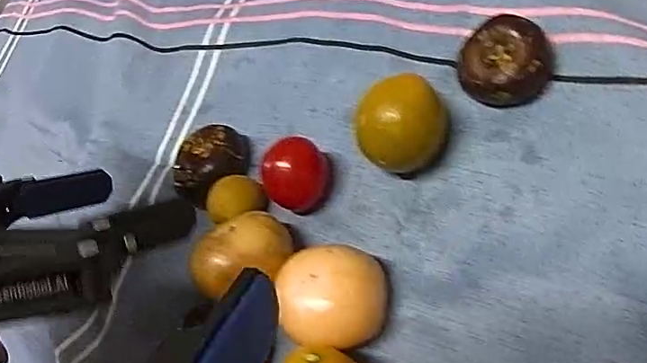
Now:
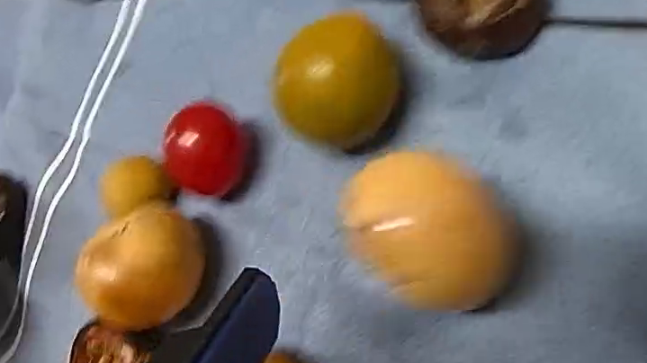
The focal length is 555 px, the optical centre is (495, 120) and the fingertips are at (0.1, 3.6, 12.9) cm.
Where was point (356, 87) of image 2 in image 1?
[416, 128]
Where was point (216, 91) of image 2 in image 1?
[295, 129]
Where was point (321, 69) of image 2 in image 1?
[391, 115]
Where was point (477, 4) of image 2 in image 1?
[502, 67]
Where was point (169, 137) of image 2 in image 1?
[267, 162]
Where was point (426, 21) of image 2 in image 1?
[464, 78]
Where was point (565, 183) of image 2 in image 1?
[567, 195]
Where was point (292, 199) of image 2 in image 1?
[362, 211]
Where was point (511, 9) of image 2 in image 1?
[527, 70]
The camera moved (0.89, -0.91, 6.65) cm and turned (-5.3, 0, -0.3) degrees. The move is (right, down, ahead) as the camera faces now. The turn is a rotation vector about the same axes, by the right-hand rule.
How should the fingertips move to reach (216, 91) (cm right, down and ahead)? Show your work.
Same point in image 1: (295, 129)
Lens distortion: too large to triangulate
Depth by eye: about 19.7 cm
Right of the camera: about -10.9 cm
Down from the camera: about -1.2 cm
Offset = (right, down, depth) - fingertips = (-10.9, -1.2, 19.7) - (0.1, 3.6, 12.9) = (-11.0, -4.8, 6.8) cm
Between the fingers? no
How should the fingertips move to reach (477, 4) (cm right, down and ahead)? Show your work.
Same point in image 1: (502, 67)
Lens distortion: small
Without the rotation = (502, 67) rotated by (5.3, 0, 0.3) degrees = (503, 15)
Parallax in x = 503 - 477 = 26 px
Pixels from centre = 503 - 495 = 8 px
Depth = (focal length * move right - pixels from centre * move ahead) / parallax = (555 * 0.89 - 8 * 6.65) / 26 = (493.95 - 53.2) / 26 = 440.75 / 26 = 17.0 cm
Right of the camera = (x - centre x) * depth / focal length = (477 - 495) * 17.0 / 555 = -0.6 cm
Down from the camera = (y - centre y) * depth / focal length = (4 - 120) * 17.0 / 555 = -3.6 cm
Offset = (right, down, depth) - fingertips = (-0.6, -3.6, 17.0) - (0.1, 3.6, 12.9) = (-0.7, -7.2, 4.1) cm
Between the fingers? no
